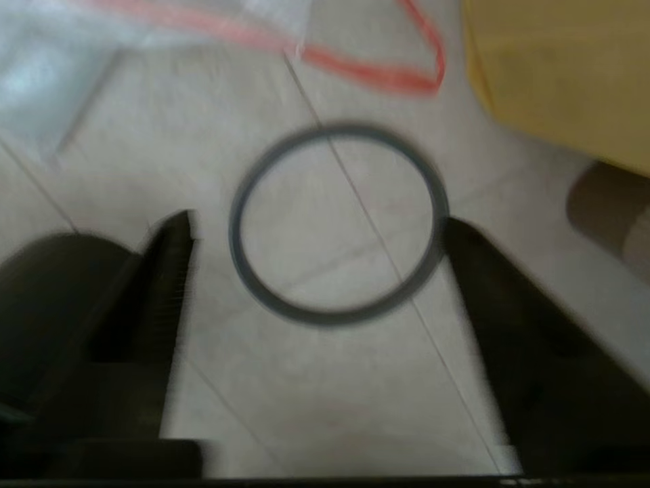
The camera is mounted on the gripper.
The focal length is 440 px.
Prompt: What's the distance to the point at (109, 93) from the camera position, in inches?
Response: 16.3 in.

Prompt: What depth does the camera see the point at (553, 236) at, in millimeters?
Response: 560 mm.

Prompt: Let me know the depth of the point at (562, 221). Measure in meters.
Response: 0.551 m.

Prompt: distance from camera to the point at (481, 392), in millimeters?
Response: 674 mm.

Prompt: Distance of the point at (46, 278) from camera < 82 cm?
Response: Yep.

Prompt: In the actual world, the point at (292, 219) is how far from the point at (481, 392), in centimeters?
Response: 41.0 cm.

